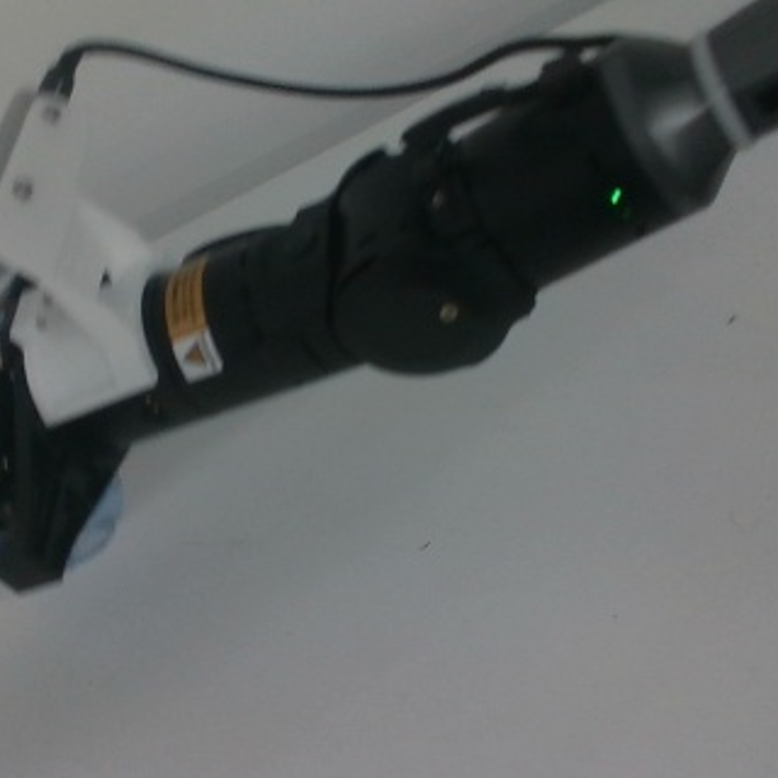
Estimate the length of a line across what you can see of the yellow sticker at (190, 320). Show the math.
Physical size ≈ 4.1 cm
Endpoints: (183, 266), (199, 381)
Apparent size = sqrt((199 - 183)^2 + (381 - 266)^2) = 116 px
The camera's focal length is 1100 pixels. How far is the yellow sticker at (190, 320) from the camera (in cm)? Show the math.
Depth = focal length * physical size / apparent size = 1100 * 4.1 / 116 = 38.9 cm
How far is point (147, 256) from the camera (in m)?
0.41
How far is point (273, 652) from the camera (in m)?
0.48
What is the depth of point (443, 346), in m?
0.35
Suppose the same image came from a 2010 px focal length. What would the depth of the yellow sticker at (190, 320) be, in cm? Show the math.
Depth = focal length * physical size / apparent size = 2010 * 4.1 / 116 = 71.0 cm
